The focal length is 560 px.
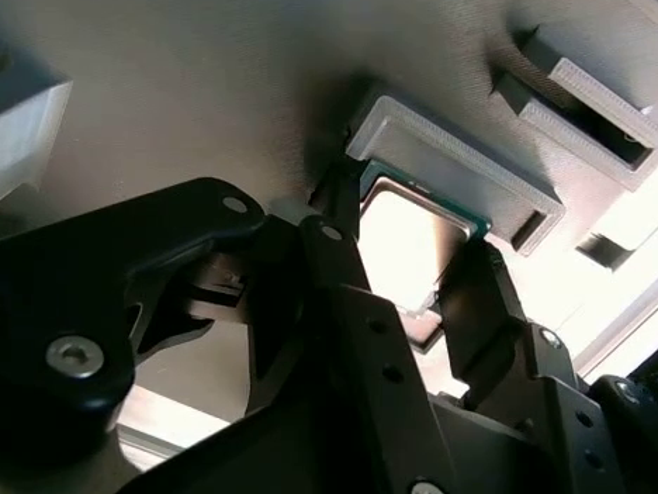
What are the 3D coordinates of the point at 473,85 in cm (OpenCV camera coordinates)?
(3.7, -4.1, 14.0)

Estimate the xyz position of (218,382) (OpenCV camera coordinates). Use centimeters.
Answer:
(-3.9, 4.8, 19.8)

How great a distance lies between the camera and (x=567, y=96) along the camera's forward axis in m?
0.135

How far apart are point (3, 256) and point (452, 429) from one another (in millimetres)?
68

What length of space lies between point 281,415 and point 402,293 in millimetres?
85

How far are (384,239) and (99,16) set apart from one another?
8.8cm

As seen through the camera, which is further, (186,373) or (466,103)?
(186,373)

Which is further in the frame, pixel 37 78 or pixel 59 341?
pixel 37 78

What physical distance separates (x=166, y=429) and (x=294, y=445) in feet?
0.553

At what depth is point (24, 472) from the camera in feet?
0.208

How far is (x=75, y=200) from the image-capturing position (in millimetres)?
164

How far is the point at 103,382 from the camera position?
0.221 feet

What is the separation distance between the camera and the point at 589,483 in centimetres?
7.4

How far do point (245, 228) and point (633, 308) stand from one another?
140mm

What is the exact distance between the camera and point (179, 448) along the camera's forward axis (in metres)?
0.229

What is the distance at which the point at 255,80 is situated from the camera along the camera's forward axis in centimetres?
14.4

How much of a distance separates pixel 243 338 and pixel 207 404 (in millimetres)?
36

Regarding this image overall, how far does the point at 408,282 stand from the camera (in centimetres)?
15.3

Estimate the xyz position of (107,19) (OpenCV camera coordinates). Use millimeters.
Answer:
(-53, -55, 139)

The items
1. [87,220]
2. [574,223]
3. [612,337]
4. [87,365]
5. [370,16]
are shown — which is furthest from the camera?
[612,337]

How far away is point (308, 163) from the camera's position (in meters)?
0.154

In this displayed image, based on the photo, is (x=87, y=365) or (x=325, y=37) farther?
(x=325, y=37)

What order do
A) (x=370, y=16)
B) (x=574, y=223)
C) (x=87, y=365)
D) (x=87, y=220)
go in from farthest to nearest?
(x=574, y=223), (x=370, y=16), (x=87, y=220), (x=87, y=365)
